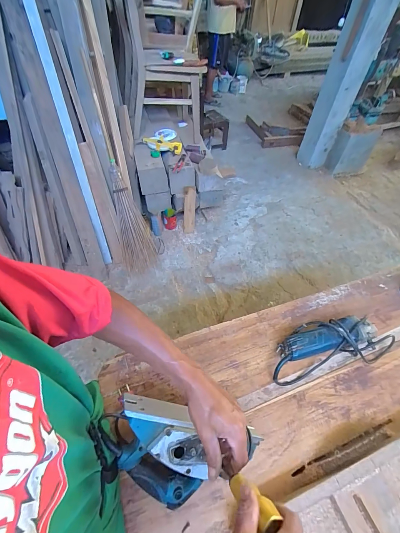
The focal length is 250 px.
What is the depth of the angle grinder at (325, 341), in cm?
66.6
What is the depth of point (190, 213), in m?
1.904
